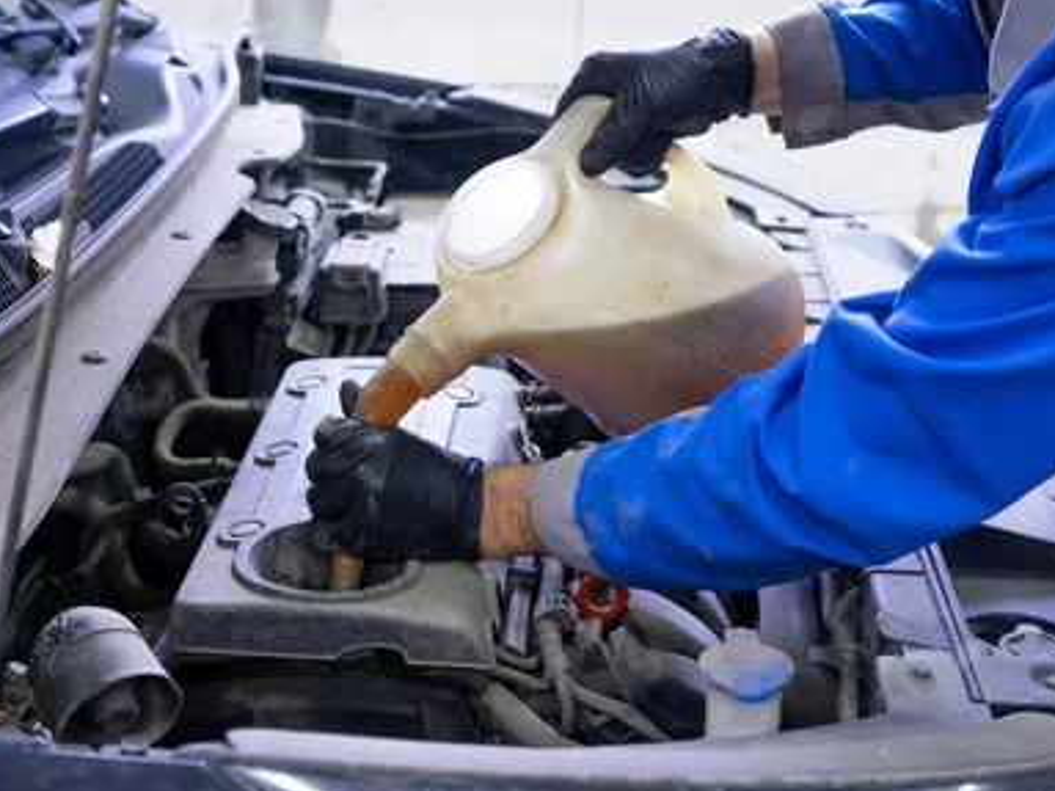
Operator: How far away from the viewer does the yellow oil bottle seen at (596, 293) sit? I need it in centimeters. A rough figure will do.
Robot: 180 cm
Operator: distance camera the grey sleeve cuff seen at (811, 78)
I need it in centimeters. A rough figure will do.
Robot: 203 cm
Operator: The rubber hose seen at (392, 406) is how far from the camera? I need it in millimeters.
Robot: 1788 mm
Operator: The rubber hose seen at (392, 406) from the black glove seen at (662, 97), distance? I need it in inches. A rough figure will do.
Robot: 13 in
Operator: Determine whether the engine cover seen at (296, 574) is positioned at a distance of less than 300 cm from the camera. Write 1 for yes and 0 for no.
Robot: 1
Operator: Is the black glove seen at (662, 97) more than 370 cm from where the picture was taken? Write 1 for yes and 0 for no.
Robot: 0
